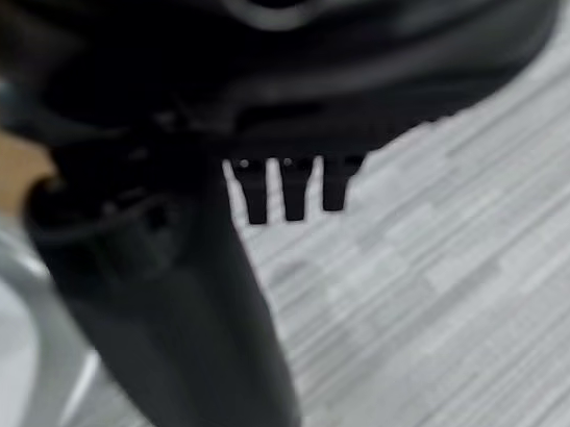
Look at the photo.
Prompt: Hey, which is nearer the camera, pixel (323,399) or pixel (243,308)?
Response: Pixel (243,308).

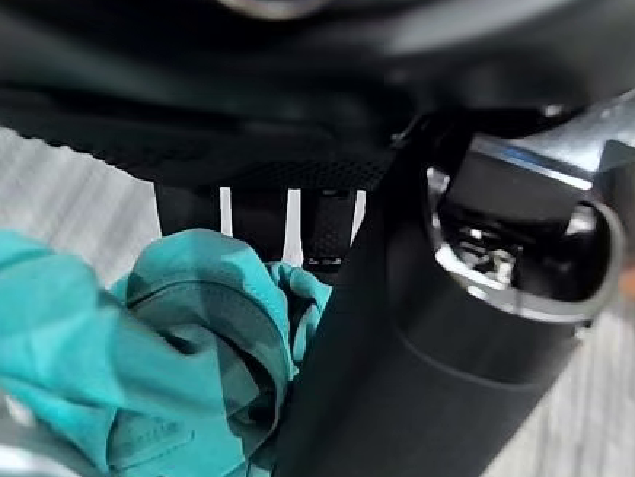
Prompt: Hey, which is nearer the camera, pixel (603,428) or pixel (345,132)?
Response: Pixel (345,132).

